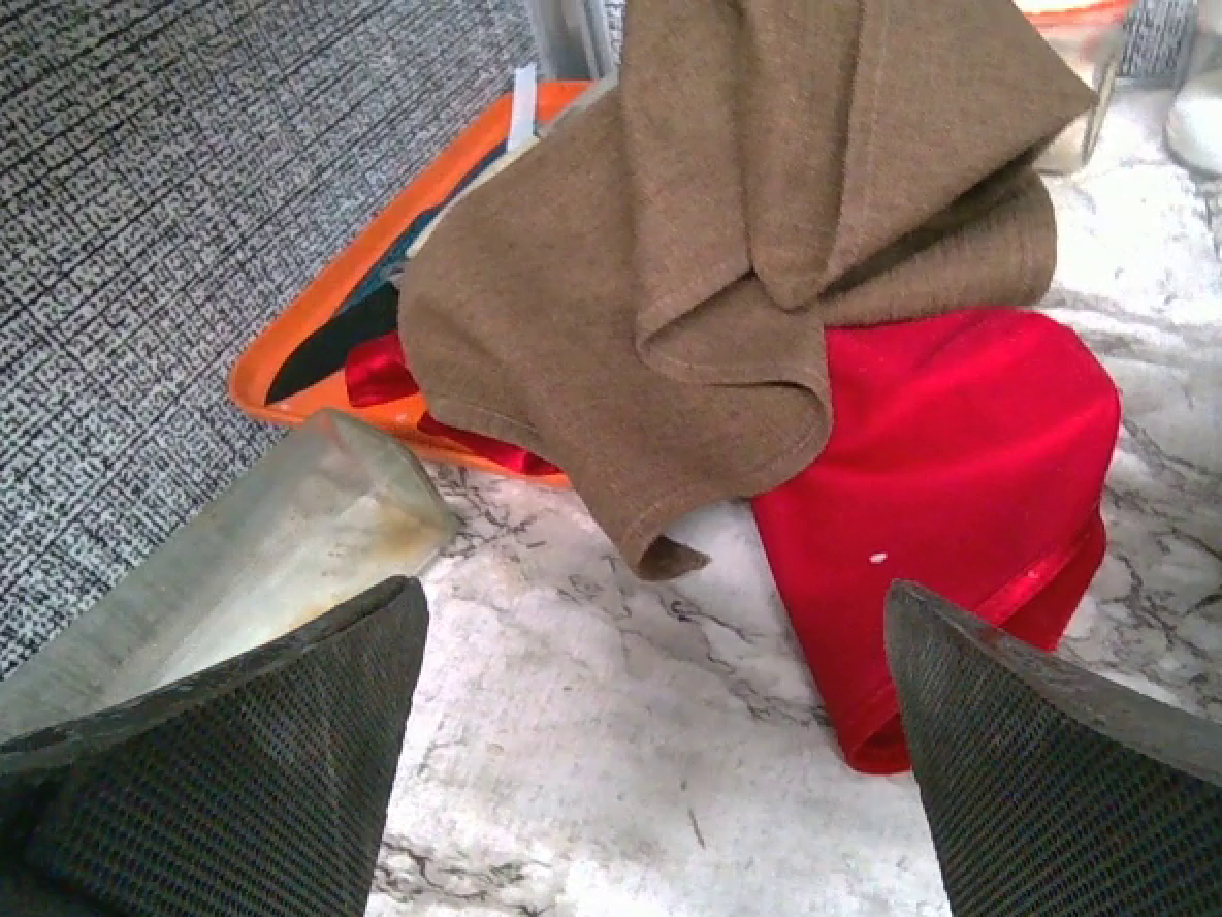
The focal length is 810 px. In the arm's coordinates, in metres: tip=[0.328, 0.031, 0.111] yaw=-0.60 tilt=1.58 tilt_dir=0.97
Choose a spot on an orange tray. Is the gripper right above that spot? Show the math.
Orange tray: at (479, 145)
Spot straight below the gripper: (696, 800)
Error right in the picture: about -0.119 m
Error up in the picture: about 0.403 m
Picture right, in the arm's axes = (cos(yaw), sin(yaw)) = (cos(-0.60), sin(-0.60)) = (0.825, -0.565)
Picture up, in the arm's axes = (-sin(yaw), cos(yaw)) = (0.565, 0.825)
Move = error right * picture right + error up * picture up = -0.119 * (0.825, -0.565) + 0.403 * (0.565, 0.825) = (0.130, 0.400) m
Target = tip + move = (0.328, 0.031) + (0.130, 0.400) = (0.458, 0.431) m
Distance to move = sqrt(0.130^2 + 0.400^2) = 0.421 m
Lined up (within 0.02 m)? 0.421 >= 0.02, so no
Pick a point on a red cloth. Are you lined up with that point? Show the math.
Red cloth: at (956, 480)
Spot straight below the gripper: (696, 800)
Error right in the picture: about 0.092 m
Error up in the picture: about 0.093 m
Picture right, in the arm's axes = (cos(yaw), sin(yaw)) = (cos(-0.60), sin(-0.60)) = (0.825, -0.565)
Picture up, in the arm's axes = (-sin(yaw), cos(yaw)) = (0.565, 0.825)
Move = error right * picture right + error up * picture up = 0.092 * (0.825, -0.565) + 0.093 * (0.565, 0.825) = (0.128, 0.025) m
Target = tip + move = (0.328, 0.031) + (0.128, 0.025) = (0.456, 0.056) m
Distance to move = sqrt(0.128^2 + 0.025^2) = 0.130 m
Lined up (within 0.02 m)? 0.130 >= 0.02, so no
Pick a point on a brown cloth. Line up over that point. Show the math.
Brown cloth: at (795, 166)
Spot straight below the gripper: (696, 800)
Error right in the picture: about 0.050 m
Error up in the picture: about 0.171 m
Picture right, in the arm's axes = (cos(yaw), sin(yaw)) = (cos(-0.60), sin(-0.60)) = (0.825, -0.565)
Picture up, in the arm's axes = (-sin(yaw), cos(yaw)) = (0.565, 0.825)
Move = error right * picture right + error up * picture up = 0.050 * (0.825, -0.565) + 0.171 * (0.565, 0.825) = (0.138, 0.113) m
Target = tip + move = (0.328, 0.031) + (0.138, 0.113) = (0.466, 0.144) m
Distance to move = sqrt(0.138^2 + 0.113^2) = 0.178 m
Lined up before moving (within 0.02 m)? 0.178 >= 0.02, so no
